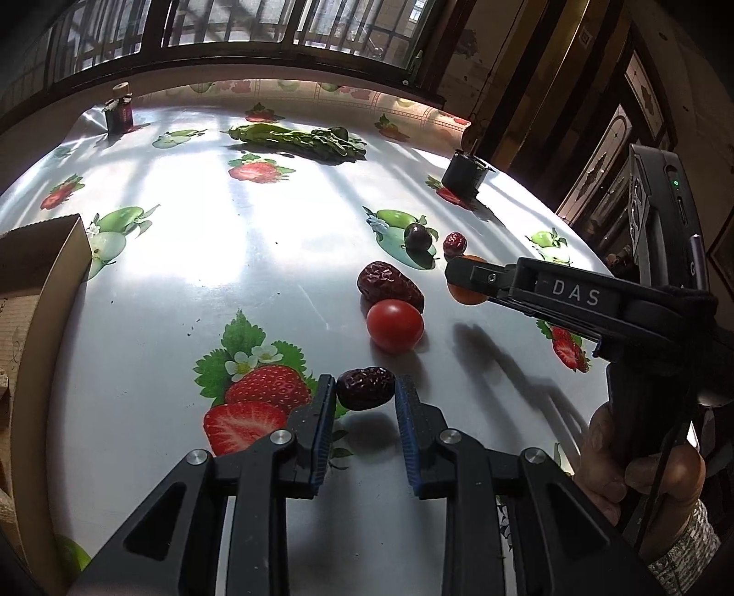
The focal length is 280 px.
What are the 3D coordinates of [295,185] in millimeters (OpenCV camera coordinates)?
(-70, -124, 258)

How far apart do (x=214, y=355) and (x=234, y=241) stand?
0.305 feet

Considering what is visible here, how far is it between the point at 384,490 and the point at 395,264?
0.530ft

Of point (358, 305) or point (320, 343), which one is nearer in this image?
point (320, 343)

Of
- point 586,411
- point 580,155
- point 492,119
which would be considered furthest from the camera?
point 580,155

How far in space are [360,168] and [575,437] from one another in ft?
1.23

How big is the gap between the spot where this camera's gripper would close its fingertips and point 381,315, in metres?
0.04

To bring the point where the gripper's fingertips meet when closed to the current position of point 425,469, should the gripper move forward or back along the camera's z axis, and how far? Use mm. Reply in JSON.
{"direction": "back", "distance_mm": 65}

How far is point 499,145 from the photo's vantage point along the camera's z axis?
3.631 ft

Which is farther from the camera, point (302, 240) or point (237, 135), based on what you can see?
point (237, 135)

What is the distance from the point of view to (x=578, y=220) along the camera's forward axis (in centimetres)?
229.5

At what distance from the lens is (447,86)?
3.318ft

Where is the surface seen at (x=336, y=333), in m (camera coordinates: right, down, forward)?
(-0.017, 0.014, 0.162)

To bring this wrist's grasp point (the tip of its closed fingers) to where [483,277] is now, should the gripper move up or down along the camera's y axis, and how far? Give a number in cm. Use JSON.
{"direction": "up", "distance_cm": 5.3}

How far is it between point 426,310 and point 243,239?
0.14m

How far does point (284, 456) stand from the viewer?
0.07 m

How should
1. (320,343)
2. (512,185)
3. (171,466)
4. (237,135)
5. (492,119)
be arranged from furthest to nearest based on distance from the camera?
(492,119) → (512,185) → (237,135) → (320,343) → (171,466)

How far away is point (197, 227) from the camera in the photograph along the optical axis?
0.18 meters

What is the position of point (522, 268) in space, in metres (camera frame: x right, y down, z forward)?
(0.065, -0.017, 0.104)

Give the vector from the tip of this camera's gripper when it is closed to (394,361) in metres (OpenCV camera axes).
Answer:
(0.017, -0.004, 0.030)

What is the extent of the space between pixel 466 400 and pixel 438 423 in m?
0.09

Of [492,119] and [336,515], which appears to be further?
[492,119]

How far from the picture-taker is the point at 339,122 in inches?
18.63

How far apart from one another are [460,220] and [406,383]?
26.8cm

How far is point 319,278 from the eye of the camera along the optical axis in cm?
18.5

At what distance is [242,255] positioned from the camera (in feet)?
0.58

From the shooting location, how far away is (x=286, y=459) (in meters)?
0.07
